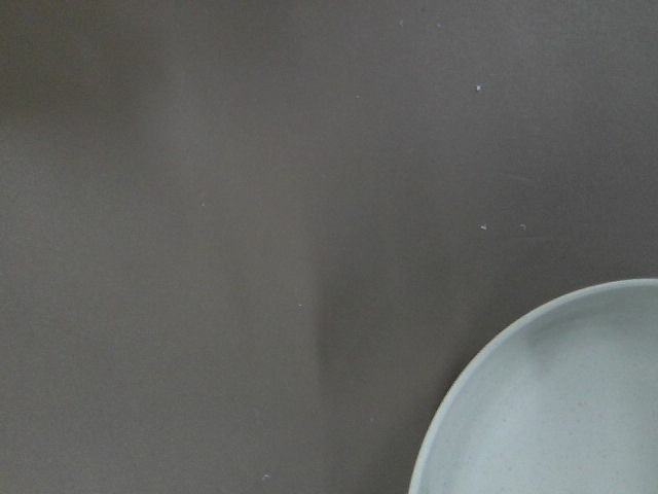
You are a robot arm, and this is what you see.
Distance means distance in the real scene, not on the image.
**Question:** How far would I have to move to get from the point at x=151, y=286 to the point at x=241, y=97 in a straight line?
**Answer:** roughly 93 millimeters

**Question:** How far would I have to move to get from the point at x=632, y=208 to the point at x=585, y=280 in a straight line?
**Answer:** roughly 41 millimeters

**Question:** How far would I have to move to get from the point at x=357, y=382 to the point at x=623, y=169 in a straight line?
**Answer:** roughly 156 millimeters

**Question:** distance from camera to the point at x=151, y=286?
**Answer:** roughly 205 millimeters

